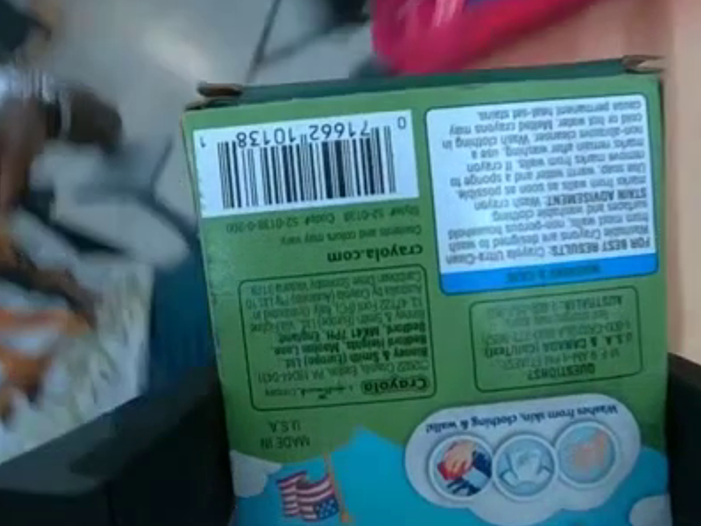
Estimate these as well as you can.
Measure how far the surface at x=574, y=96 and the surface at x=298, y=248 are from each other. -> Around 5 cm.
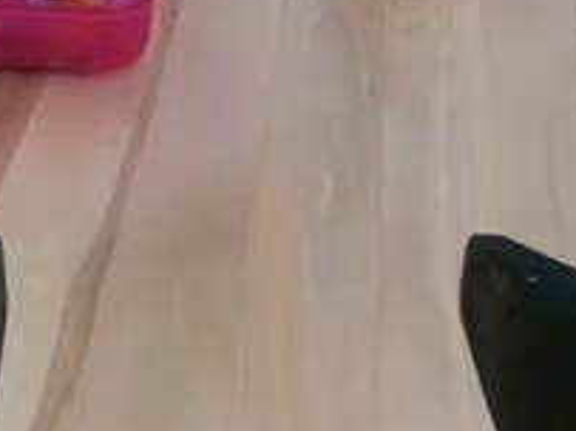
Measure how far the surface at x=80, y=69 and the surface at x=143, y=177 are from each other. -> Around 6 cm.
